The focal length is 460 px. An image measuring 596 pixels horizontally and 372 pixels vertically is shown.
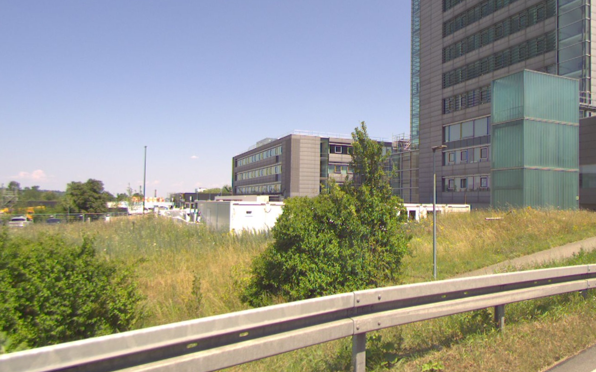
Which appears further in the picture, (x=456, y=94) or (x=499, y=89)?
(x=456, y=94)

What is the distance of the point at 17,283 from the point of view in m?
11.4

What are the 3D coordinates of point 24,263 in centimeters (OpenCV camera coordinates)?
(-650, 179, 1171)

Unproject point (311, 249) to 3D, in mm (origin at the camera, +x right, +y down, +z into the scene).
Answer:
(492, 2070, 15449)

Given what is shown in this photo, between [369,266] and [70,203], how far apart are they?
73.3m

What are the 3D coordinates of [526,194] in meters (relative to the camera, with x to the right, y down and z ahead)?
(16.23, 0.61, 31.00)

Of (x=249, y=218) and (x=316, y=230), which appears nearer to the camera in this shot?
(x=316, y=230)

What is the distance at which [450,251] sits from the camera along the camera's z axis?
21.1m

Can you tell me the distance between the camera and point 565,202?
1264 inches

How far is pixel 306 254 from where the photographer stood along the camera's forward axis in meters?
15.2

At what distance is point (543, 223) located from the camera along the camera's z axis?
26282 mm

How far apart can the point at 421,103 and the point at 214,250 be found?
166 feet

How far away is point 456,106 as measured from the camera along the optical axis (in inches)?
2347

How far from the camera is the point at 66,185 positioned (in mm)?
79510

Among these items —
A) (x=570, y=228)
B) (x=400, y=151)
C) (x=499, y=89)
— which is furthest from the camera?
(x=400, y=151)

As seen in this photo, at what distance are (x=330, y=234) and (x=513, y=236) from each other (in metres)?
12.4

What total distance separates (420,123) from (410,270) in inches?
2010

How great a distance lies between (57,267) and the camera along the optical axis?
461 inches

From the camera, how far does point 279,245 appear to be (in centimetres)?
1535

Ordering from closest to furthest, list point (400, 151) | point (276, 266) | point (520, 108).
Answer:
point (276, 266), point (520, 108), point (400, 151)

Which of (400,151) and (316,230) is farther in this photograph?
(400,151)

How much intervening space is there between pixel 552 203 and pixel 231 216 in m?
23.9

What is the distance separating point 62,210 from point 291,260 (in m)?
73.6
